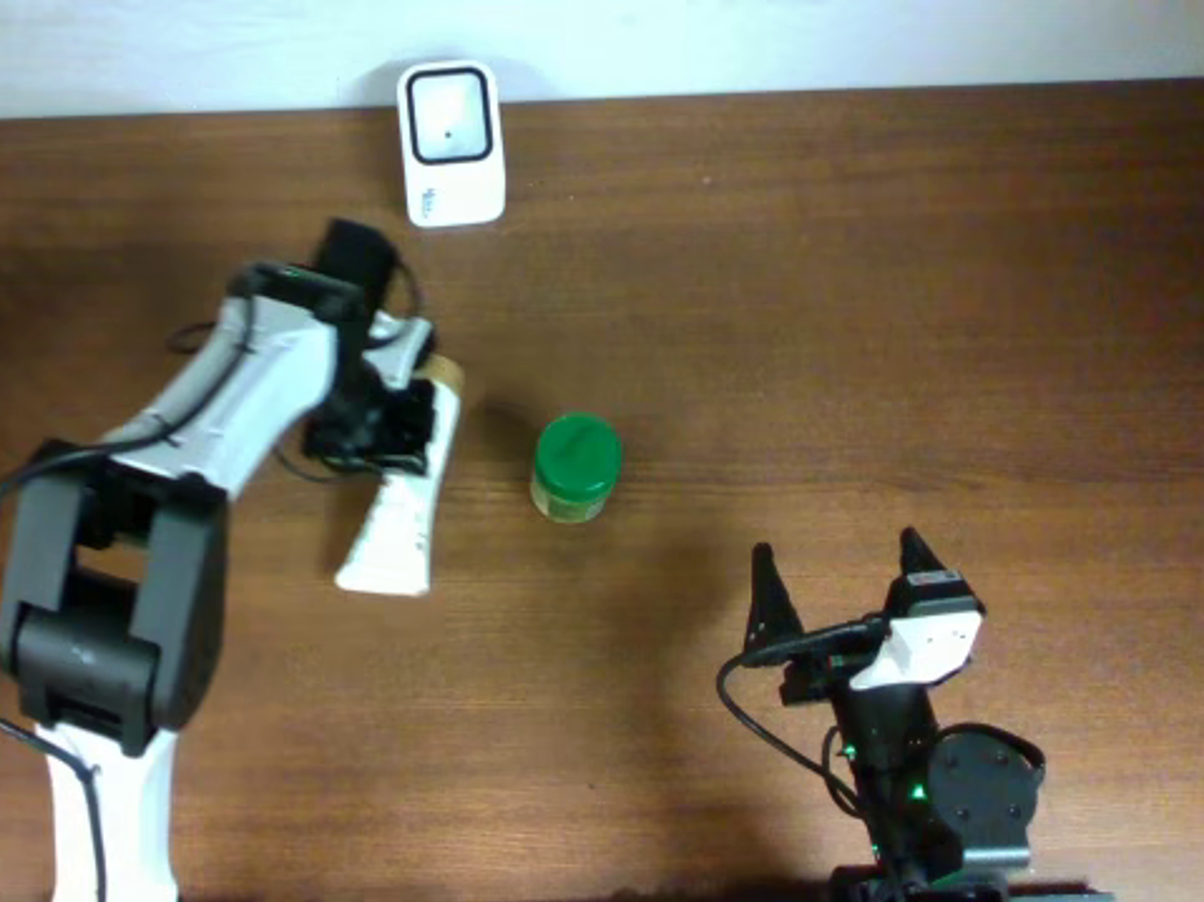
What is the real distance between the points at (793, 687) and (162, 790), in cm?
38.9
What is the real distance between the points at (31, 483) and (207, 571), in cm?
8.9
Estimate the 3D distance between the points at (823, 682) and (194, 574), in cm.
40.6
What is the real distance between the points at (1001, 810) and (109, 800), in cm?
45.7
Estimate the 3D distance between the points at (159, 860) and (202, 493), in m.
0.27
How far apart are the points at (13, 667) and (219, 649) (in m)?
0.10
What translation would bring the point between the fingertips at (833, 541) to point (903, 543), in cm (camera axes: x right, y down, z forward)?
4.8, 0.2, 0.2
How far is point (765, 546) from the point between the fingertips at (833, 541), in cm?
5.1
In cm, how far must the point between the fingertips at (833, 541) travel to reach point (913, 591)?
6.3
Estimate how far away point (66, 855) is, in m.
0.62
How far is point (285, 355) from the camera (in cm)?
62.7
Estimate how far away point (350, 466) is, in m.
0.85
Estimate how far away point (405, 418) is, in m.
0.84
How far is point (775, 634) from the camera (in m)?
0.70
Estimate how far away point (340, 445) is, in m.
0.85
